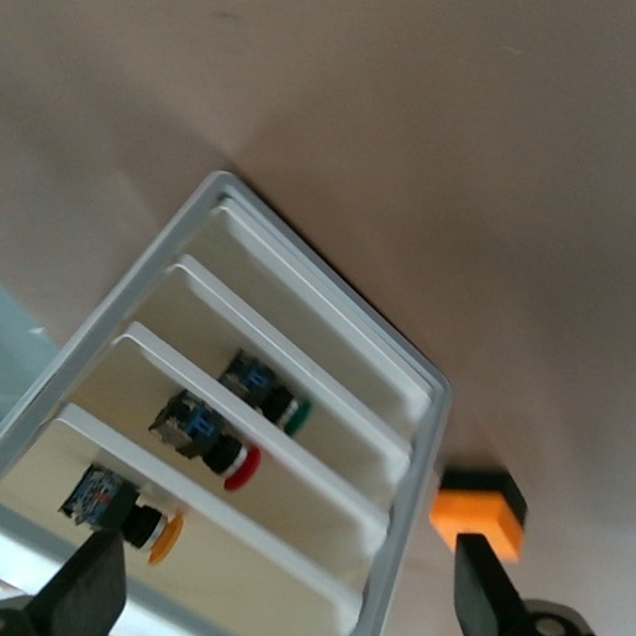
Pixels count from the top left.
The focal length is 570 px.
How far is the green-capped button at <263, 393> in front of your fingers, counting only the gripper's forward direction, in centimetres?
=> Approximately 29.5 centimetres.
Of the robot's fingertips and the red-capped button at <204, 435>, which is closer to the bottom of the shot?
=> The robot's fingertips.
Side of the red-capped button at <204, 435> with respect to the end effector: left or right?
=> Left.
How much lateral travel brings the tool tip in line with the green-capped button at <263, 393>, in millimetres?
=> Left by 40 millimetres.
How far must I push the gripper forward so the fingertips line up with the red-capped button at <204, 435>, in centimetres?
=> Approximately 23.3 centimetres.
